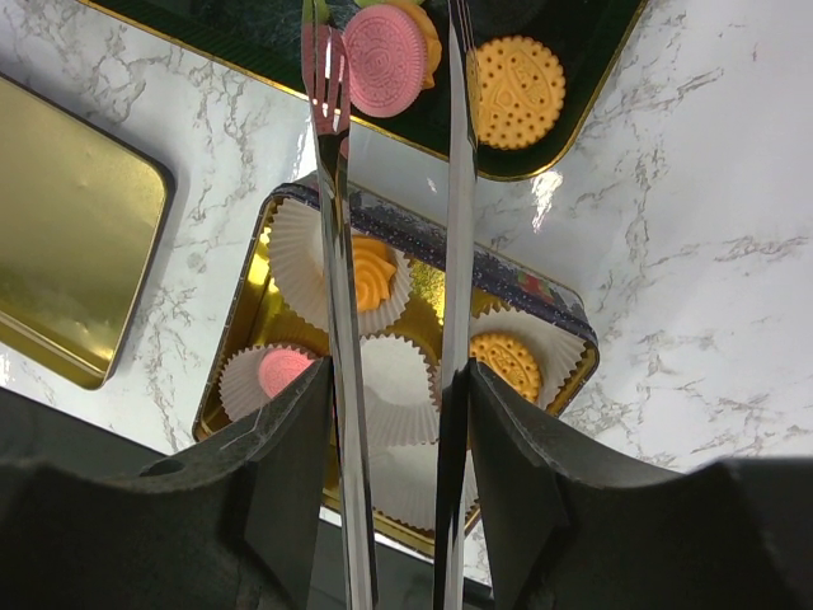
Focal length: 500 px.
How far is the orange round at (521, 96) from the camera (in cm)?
20.9
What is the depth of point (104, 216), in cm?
29.7
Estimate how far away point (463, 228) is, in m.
0.143
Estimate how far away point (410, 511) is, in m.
0.308
